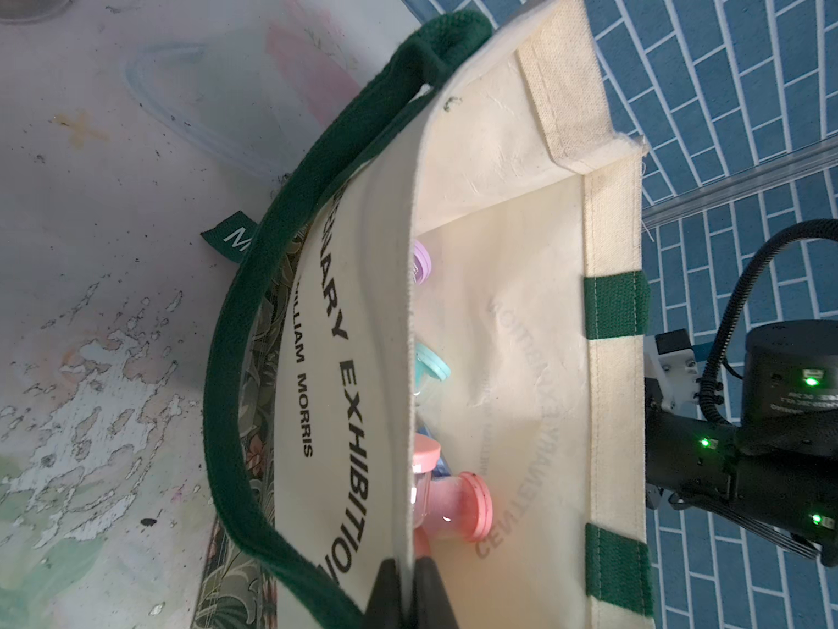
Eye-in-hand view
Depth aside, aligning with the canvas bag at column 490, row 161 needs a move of 4.4 centimetres to the right and 7.8 centimetres up.
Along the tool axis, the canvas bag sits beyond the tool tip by 16.8 centimetres.
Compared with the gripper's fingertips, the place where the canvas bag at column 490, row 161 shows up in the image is higher.
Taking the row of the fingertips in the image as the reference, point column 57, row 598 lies below it.
